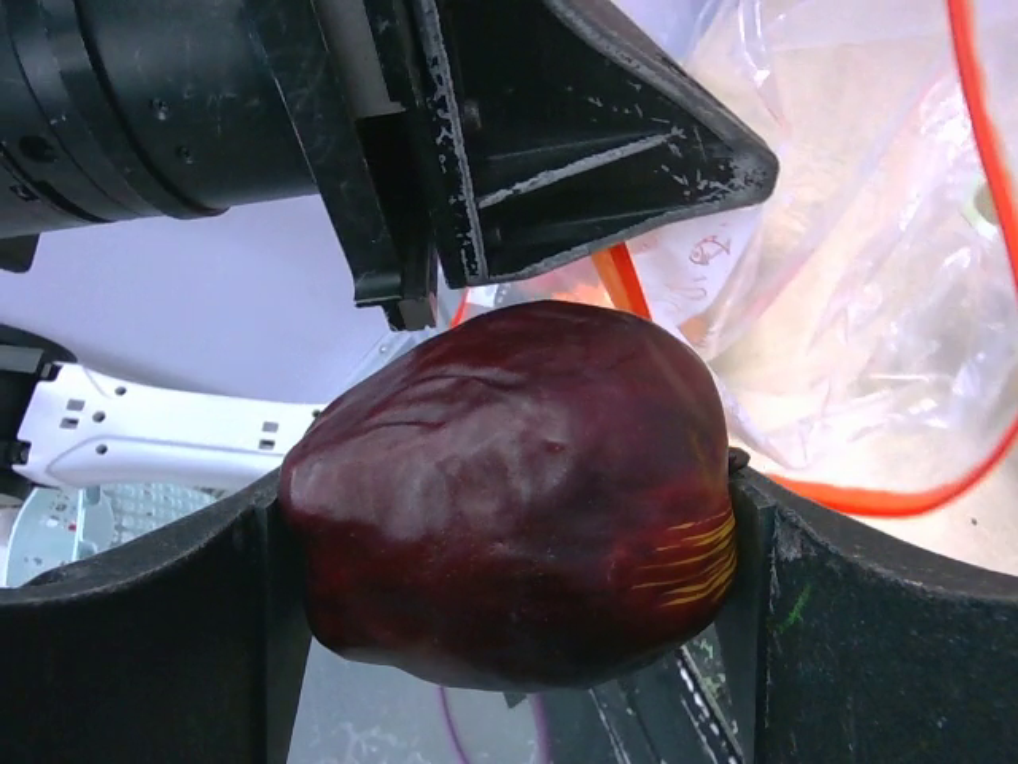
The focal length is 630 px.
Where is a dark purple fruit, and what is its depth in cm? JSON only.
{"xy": [506, 508], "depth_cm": 9.6}
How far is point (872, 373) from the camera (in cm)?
35.4
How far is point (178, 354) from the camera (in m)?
0.616
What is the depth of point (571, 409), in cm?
9.8
